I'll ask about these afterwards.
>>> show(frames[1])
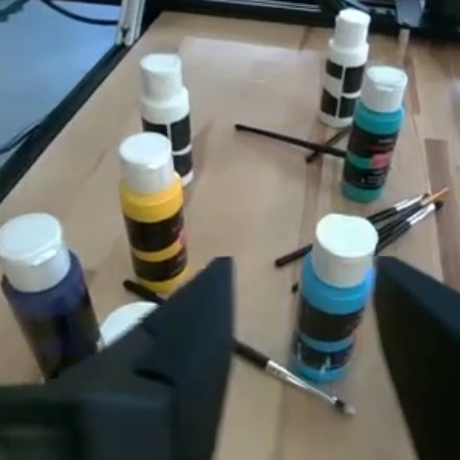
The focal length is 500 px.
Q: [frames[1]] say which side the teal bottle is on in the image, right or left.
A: Right
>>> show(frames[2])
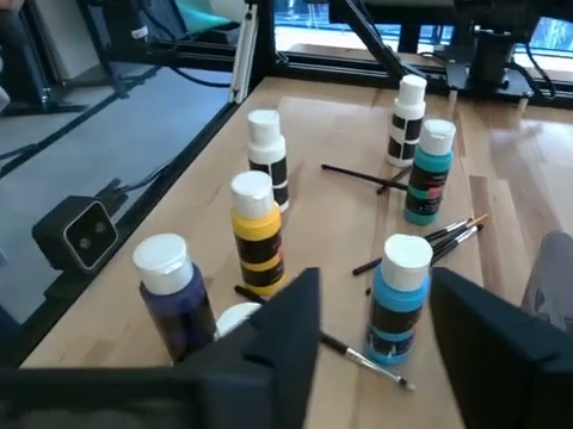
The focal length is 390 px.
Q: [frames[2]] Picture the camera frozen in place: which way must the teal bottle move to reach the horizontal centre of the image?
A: Left
